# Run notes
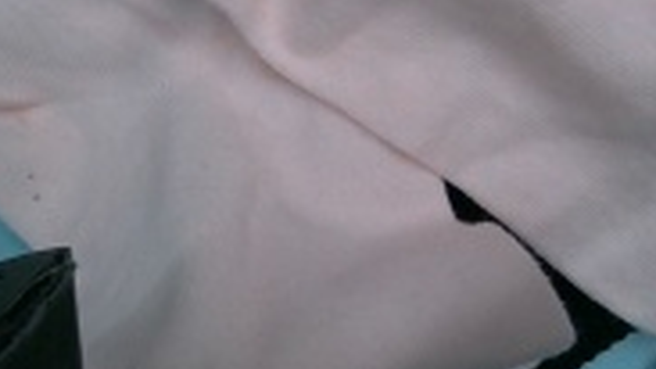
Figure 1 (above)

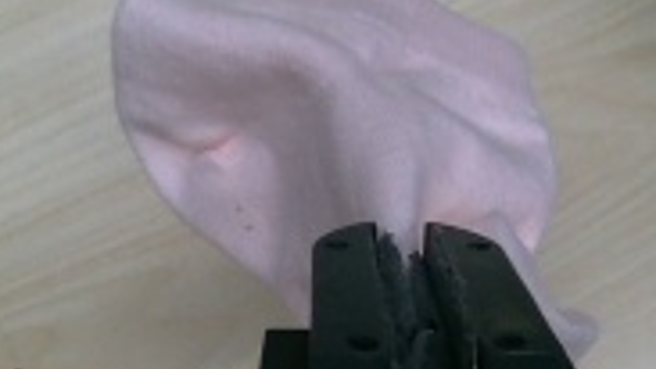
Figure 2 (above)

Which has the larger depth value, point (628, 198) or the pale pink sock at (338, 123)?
point (628, 198)

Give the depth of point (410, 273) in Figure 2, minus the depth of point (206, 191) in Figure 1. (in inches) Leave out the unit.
-0.9

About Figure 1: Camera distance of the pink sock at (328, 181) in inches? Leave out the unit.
5.4

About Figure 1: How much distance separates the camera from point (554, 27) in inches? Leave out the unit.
4.6

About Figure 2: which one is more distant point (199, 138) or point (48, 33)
point (48, 33)

